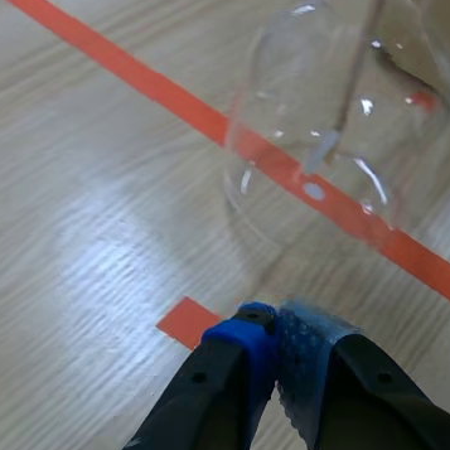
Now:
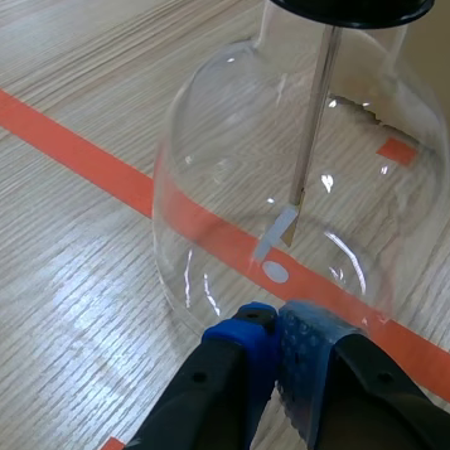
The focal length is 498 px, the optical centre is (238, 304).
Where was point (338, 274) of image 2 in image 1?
[364, 196]
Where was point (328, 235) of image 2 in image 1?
[359, 164]
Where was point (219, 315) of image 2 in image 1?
[269, 218]
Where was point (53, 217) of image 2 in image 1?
[138, 135]
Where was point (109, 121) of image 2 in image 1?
[181, 60]
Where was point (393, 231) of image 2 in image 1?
[414, 166]
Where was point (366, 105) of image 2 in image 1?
[399, 49]
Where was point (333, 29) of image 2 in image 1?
out of view
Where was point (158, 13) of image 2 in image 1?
out of view
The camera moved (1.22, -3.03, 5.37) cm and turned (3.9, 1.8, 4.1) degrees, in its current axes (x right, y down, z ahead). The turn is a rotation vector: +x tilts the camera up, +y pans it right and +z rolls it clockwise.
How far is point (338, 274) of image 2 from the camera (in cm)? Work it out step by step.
In image 1: (364, 196)
Lens distortion: small
Corrected for the turn = (364, 196) rotated by (-3.9, -1.8, -4.1) degrees = (339, 224)
Shift in y = 224 - 274 = -50 px
Pixels from centre = 224 - 304 = -80 px
Depth = (focal length * move down - pixels from centre * move ahead) / shift = (498 * (-3.03) - (-80) * 5.37) / (-50) = (-1508.94 - (-429.6)) / (-50) = -1079.34 / (-50) = 21.6 cm
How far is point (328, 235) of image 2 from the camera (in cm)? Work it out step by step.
In image 1: (359, 164)
Lens distortion: small
Corrected for the turn = (359, 164) rotated by (-3.9, -1.8, -4.1) degrees = (332, 193)
Shift in y = 193 - 235 = -42 px
Pixels from centre = 193 - 304 = -111 px
Depth = (focal length * move down - pixels from centre * move ahead) / shift = (498 * (-3.03) - (-111) * 5.37) / (-42) = (-1508.94 - (-596.07)) / (-42) = -912.87 / (-42) = 21.7 cm
